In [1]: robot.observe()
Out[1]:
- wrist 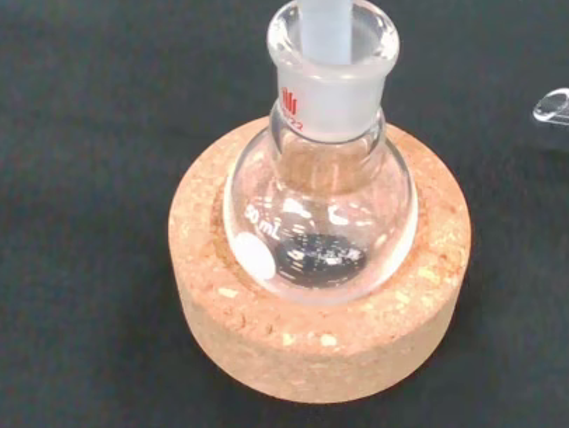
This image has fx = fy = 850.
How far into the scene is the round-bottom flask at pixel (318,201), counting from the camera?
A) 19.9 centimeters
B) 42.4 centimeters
A) 19.9 centimeters
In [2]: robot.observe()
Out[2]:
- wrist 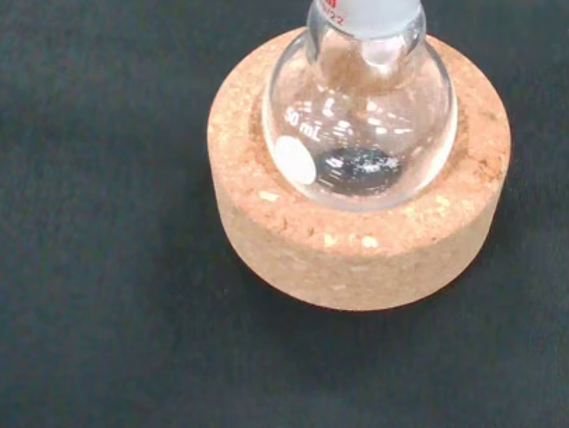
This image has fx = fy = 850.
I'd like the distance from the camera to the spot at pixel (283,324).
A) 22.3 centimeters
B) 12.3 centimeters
A) 22.3 centimeters
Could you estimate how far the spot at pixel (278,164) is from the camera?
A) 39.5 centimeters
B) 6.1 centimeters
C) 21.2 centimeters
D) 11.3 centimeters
C) 21.2 centimeters
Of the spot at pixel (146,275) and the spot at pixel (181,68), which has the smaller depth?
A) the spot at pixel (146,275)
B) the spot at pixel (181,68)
A) the spot at pixel (146,275)
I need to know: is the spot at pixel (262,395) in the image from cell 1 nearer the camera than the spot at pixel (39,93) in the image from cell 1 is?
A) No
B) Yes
B) Yes
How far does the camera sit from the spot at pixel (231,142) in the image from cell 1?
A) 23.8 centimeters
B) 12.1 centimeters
A) 23.8 centimeters
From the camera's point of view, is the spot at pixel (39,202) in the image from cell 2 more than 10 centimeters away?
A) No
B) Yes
B) Yes
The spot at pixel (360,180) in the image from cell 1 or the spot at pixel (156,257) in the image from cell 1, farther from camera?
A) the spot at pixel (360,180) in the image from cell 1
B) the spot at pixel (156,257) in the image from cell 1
B) the spot at pixel (156,257) in the image from cell 1
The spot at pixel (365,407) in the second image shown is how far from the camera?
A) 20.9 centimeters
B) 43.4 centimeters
A) 20.9 centimeters
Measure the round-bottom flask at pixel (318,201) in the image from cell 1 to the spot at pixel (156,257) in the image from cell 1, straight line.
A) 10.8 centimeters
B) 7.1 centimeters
B) 7.1 centimeters
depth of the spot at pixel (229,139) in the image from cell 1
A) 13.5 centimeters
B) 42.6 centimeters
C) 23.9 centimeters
C) 23.9 centimeters
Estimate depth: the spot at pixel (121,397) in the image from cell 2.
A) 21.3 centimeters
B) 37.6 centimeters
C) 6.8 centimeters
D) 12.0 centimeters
A) 21.3 centimeters
